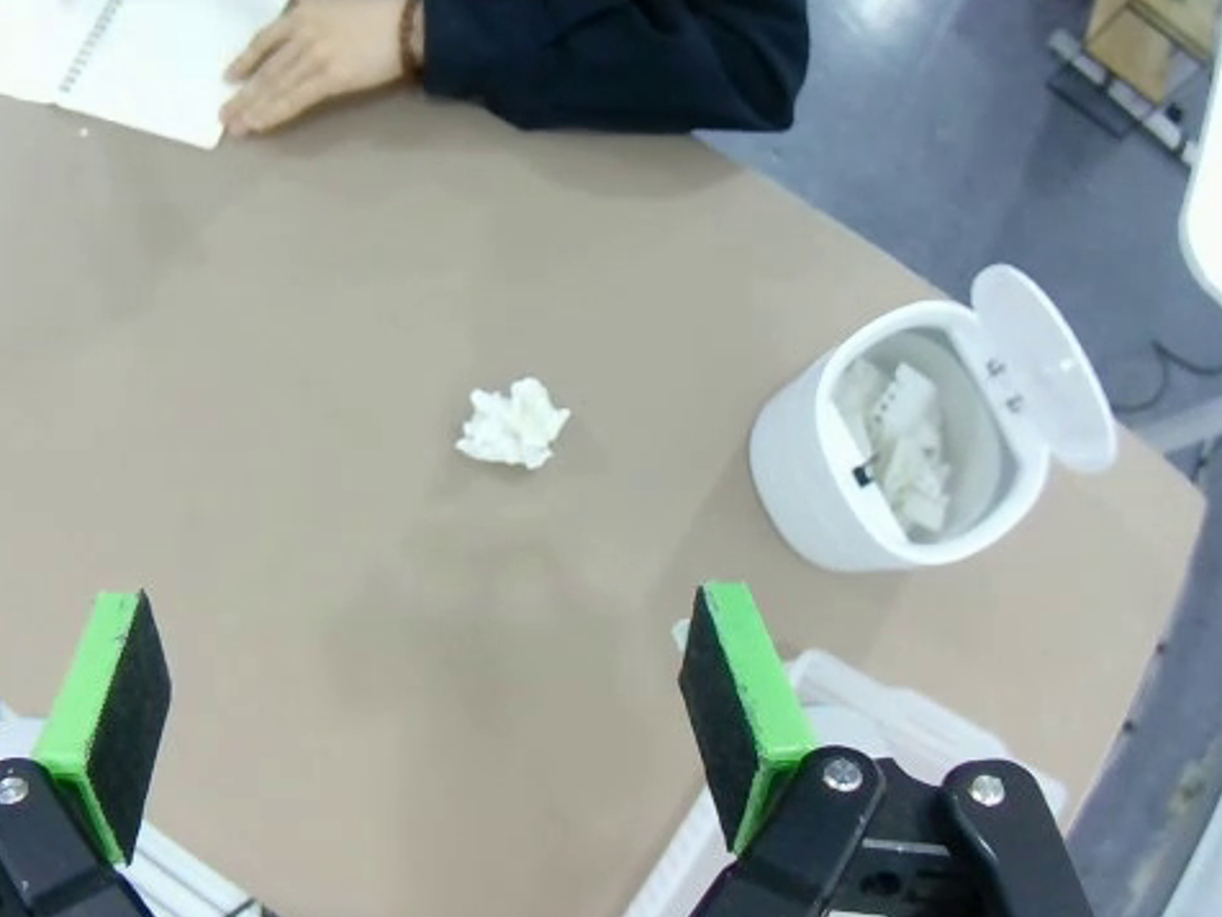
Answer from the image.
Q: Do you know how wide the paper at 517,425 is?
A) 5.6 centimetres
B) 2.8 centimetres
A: A
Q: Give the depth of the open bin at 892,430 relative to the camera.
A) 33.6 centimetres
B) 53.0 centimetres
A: B
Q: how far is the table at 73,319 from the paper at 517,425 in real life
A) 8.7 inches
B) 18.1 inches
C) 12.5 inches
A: C
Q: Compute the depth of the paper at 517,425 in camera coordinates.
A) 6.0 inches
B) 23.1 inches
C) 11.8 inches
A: B
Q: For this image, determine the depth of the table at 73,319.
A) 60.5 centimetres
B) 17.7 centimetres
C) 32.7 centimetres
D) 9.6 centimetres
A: A
